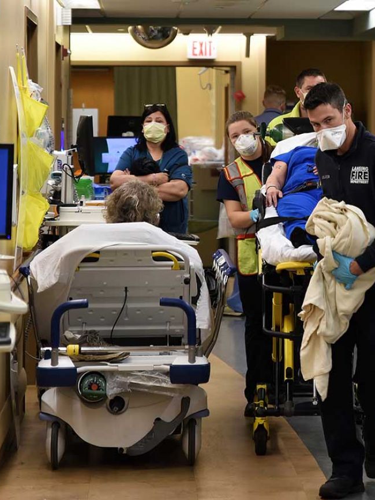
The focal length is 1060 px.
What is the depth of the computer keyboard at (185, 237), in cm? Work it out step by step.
Opposite edges: (167, 233), (199, 237)
Real size ≈ 16.0 cm
Size in pixels = √((199 - 167)² + (237 - 233)²) = 32 px
Depth = focal length · real size / size in pixels = 1060 · 16.0 / 32 = 530.0 cm
